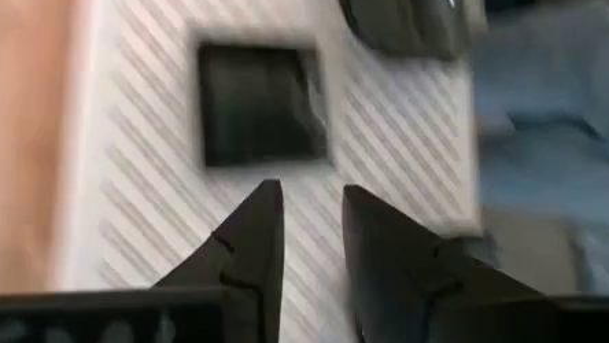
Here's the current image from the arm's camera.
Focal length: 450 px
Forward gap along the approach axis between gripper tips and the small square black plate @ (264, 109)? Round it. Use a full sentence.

The gripper's remaining advance to be level with the small square black plate @ (264, 109) is 0.11 m.

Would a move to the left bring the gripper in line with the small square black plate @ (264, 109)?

yes

